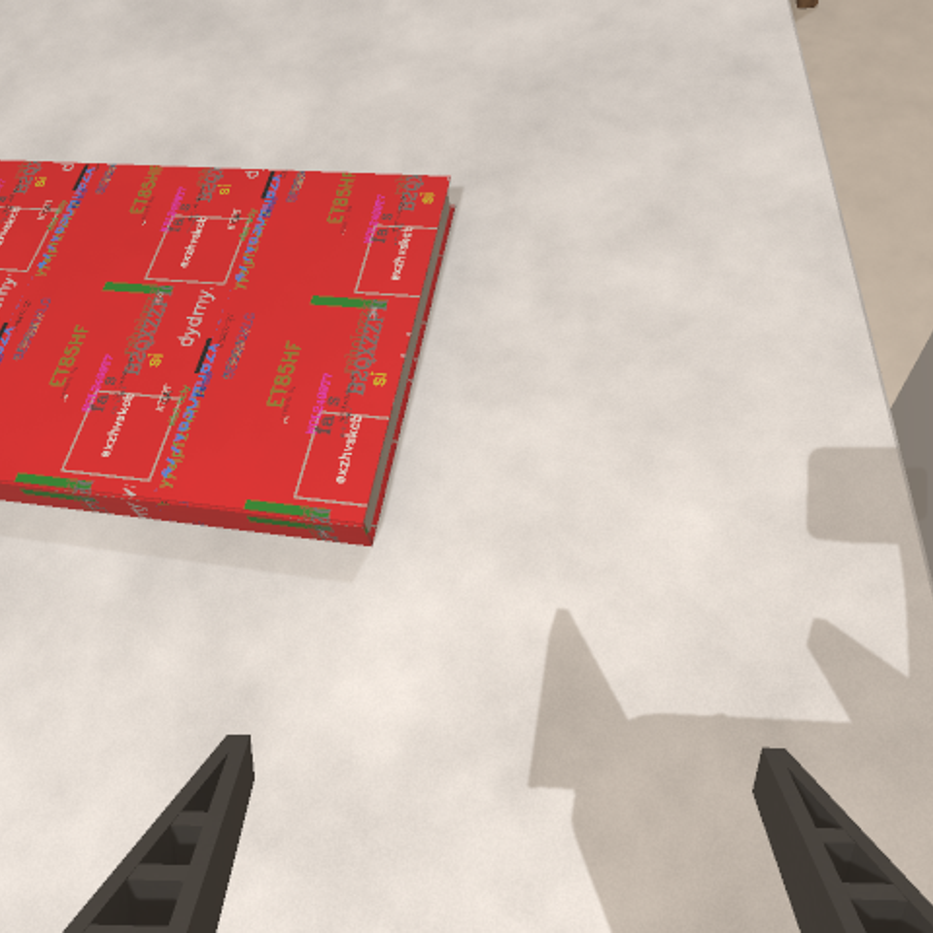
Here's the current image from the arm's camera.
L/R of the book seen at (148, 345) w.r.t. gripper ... Left.
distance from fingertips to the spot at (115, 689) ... 23.2 cm.
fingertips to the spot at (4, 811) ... 24.6 cm.
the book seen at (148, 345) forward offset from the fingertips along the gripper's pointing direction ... 25.6 cm.
